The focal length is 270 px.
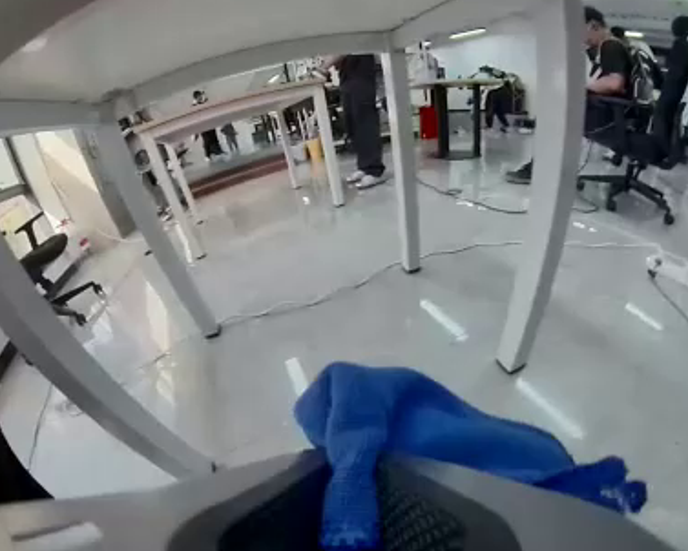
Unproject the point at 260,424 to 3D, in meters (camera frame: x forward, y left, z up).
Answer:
(0.555, 0.194, -0.332)

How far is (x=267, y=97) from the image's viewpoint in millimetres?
1315

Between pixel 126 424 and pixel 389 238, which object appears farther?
pixel 389 238

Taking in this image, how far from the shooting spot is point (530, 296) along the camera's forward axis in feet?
1.42

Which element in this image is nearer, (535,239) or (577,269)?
(535,239)

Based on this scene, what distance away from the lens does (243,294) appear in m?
1.05

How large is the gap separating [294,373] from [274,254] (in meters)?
0.75

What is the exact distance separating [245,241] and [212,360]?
911 mm

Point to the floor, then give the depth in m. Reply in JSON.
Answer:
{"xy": [457, 322], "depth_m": 0.714}

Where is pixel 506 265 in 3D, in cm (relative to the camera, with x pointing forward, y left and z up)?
(89.6, -57.3, 4.8)

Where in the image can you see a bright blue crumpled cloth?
(402, 422)

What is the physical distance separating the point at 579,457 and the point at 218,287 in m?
1.30

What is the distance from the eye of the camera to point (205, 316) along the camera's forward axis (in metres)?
0.82

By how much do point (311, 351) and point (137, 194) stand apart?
0.61 metres

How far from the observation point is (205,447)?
51.7 centimetres

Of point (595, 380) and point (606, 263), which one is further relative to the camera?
point (606, 263)

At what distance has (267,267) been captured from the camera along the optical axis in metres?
1.21

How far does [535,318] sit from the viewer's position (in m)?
0.46

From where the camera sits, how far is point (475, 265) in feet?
3.05
